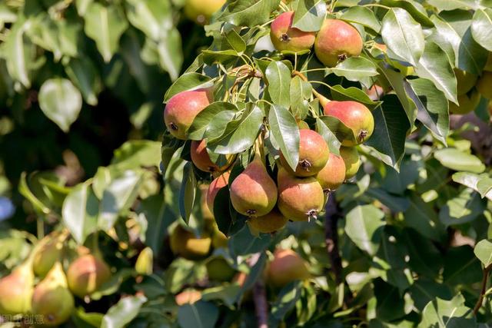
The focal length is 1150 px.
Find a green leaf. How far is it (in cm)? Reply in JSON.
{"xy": [390, 130], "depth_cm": 147.9}
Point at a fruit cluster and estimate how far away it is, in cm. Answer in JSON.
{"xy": [311, 150], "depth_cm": 131.5}
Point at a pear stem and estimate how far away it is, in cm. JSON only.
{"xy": [314, 91], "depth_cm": 144.0}
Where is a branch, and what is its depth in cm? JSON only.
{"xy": [332, 236], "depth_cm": 196.6}
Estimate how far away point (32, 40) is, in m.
2.436
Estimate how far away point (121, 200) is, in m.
2.086
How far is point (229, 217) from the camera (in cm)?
144.3
